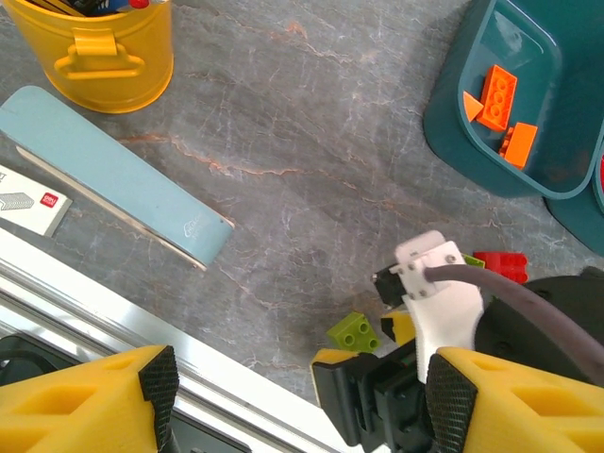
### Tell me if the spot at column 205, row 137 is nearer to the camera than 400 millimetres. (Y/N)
Y

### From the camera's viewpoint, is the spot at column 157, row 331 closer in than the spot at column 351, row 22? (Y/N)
Y

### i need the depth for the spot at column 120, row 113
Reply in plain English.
Close to 280 millimetres.

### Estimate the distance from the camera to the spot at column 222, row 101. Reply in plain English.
Its depth is about 306 millimetres.

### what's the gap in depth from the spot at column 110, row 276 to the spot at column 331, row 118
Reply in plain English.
Depth difference is 70 millimetres.

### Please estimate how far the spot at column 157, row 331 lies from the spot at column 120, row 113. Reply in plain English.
About 166 millimetres.

